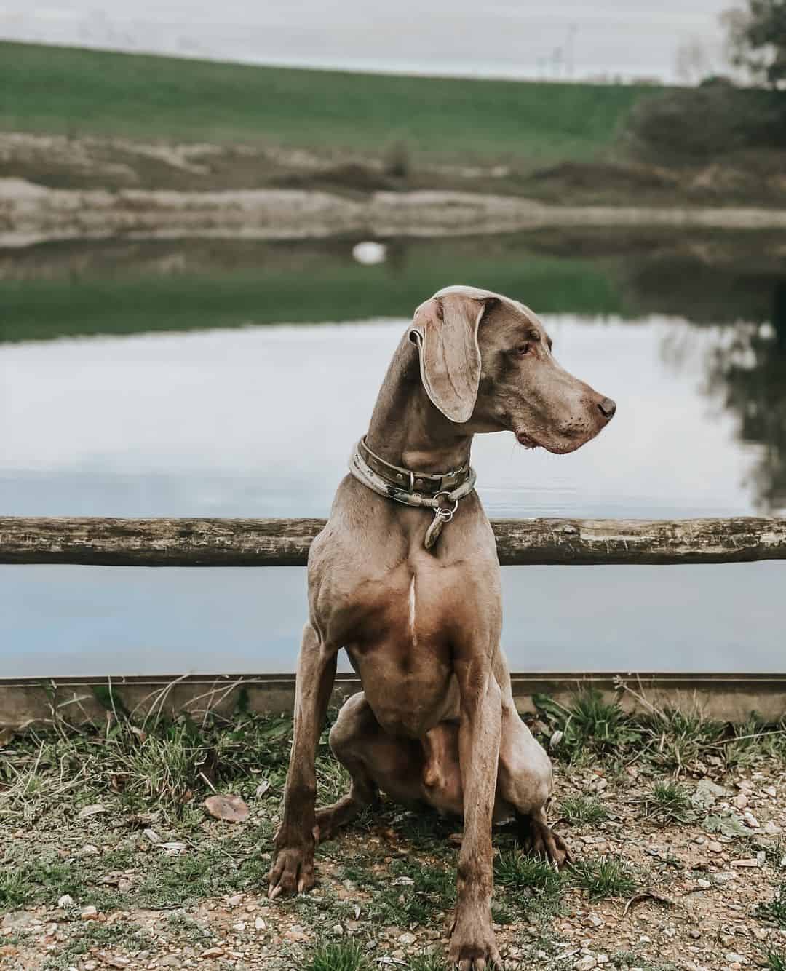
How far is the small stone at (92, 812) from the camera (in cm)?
447.7
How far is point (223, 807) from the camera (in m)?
4.531
